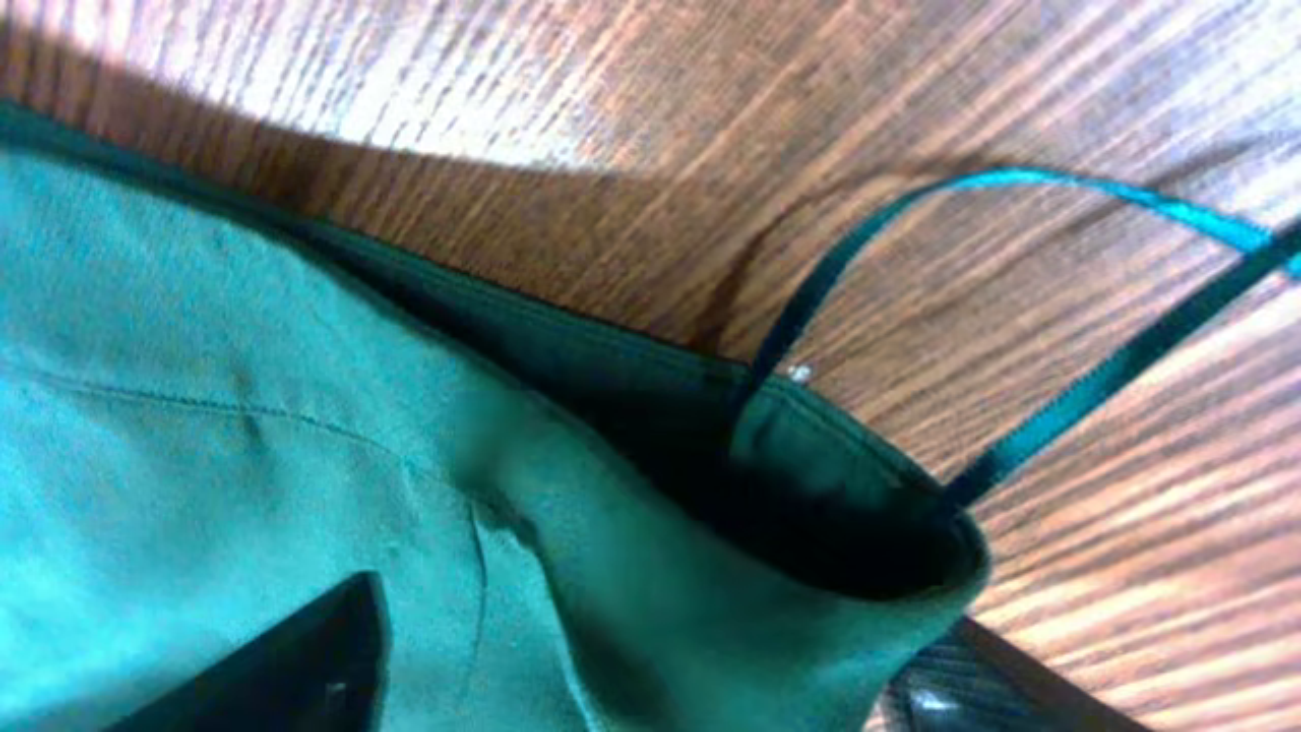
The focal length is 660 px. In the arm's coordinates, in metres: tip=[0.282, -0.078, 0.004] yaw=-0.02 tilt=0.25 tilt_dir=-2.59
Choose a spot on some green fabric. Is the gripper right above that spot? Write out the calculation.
Green fabric: at (299, 413)
Where the gripper would land: (642, 606)
Gap right in the image ≈ -0.058 m
Gap up in the image ≈ 0.018 m
Image right, in the arm's axes = (cos(yaw), sin(yaw)) = (cos(-0.02), sin(-0.02)) = (1.000, -0.020)
Image up, in the arm's axes = (-sin(yaw), cos(yaw)) = (0.020, 1.000)
Move = gap right · image right + gap up · image up = -0.058 · (1.000, -0.020) + 0.018 · (0.020, 1.000) = (-0.058, 0.019) m
Goal = tip + move = (0.282, -0.078) + (-0.058, 0.019) = (0.224, -0.059) m
Distance to move = √((-0.058)² + 0.019²) = 0.061 m
Lined up (within 0.02 m)? 0.061 ≥ 0.02, so no
